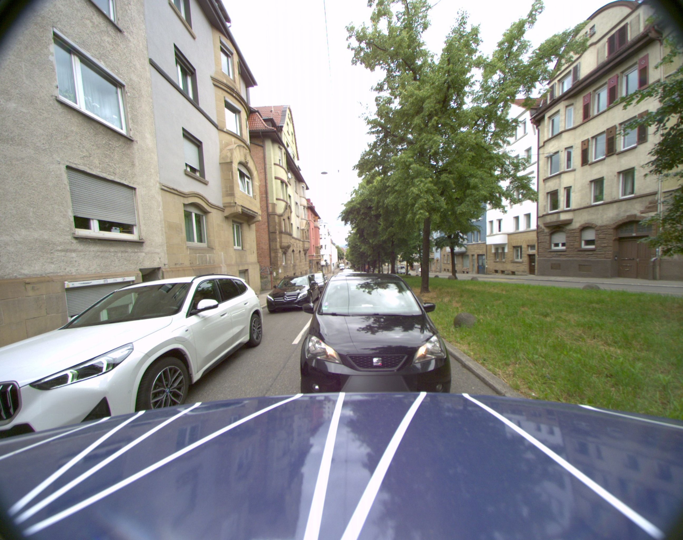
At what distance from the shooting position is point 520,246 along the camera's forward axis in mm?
25755

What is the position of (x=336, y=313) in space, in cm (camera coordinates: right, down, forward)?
(-11, 73, 430)

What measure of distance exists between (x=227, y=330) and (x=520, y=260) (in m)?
30.6

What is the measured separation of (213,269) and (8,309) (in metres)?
7.16

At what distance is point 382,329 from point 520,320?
473 centimetres

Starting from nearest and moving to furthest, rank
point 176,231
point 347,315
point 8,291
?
point 347,315
point 8,291
point 176,231

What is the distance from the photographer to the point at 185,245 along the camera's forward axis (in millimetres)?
10186

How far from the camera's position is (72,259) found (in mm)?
5782

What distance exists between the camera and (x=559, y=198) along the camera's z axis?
2001 centimetres

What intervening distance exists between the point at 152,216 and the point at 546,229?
29.0 metres

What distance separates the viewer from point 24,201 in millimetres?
4972

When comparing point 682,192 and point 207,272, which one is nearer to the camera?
point 682,192

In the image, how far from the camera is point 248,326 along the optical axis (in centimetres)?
504

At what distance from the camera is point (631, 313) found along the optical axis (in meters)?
5.40

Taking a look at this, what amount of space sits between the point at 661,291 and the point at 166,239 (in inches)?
852

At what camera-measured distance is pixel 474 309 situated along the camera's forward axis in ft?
24.4

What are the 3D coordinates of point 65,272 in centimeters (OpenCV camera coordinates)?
(-653, -1, 565)

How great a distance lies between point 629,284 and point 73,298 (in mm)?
24754

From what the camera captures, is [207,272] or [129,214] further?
[207,272]

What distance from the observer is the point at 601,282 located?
51.5ft

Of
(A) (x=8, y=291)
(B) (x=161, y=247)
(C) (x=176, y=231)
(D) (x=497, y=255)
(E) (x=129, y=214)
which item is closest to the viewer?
(A) (x=8, y=291)

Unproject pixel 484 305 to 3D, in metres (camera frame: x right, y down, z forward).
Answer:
(4.53, 1.03, 7.65)
